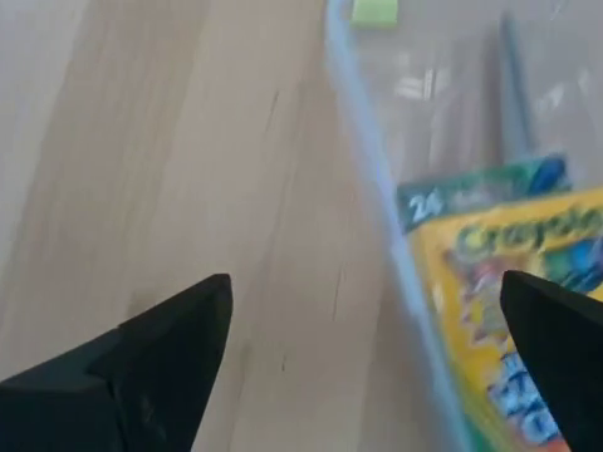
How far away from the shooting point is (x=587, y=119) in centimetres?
17.5

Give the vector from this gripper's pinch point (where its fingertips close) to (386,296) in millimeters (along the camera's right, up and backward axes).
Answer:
(15, -10, -52)

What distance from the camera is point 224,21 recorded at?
0.17 metres

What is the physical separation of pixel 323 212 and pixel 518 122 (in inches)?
3.81

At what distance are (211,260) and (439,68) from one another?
0.418 feet

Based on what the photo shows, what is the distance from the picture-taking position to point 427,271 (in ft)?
0.41

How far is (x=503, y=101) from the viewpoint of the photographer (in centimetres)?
17.5

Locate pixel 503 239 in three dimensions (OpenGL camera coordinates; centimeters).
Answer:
(6.5, -0.4, -12.7)

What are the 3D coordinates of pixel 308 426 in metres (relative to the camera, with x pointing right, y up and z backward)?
(0.003, -0.075, -0.152)

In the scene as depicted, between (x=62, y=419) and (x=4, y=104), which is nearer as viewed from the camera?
(x=62, y=419)

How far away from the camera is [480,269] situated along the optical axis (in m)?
0.13

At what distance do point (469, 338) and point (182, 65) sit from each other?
151mm

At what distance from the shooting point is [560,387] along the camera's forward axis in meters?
0.08

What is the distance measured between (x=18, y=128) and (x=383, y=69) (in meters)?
0.15

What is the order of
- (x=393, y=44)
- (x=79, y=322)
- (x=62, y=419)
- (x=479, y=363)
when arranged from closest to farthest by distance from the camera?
(x=62, y=419)
(x=479, y=363)
(x=79, y=322)
(x=393, y=44)

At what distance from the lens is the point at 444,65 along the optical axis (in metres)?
0.18

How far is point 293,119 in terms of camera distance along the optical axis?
0.556 feet

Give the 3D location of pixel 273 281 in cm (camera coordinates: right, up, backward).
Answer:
(-1.1, -2.2, -15.9)

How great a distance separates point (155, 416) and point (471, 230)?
0.10 meters

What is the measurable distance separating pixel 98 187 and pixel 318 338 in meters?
0.10

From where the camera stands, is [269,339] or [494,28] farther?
[494,28]

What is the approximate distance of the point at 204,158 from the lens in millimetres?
166

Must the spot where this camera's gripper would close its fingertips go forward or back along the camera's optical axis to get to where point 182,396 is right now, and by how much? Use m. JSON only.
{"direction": "back", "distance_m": 0.029}

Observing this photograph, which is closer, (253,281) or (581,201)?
(581,201)

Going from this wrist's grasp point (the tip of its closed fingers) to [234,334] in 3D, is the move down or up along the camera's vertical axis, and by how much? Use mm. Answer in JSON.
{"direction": "down", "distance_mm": 23}

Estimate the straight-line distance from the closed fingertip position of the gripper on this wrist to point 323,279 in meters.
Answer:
0.05

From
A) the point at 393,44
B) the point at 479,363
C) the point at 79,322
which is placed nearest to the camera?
the point at 479,363
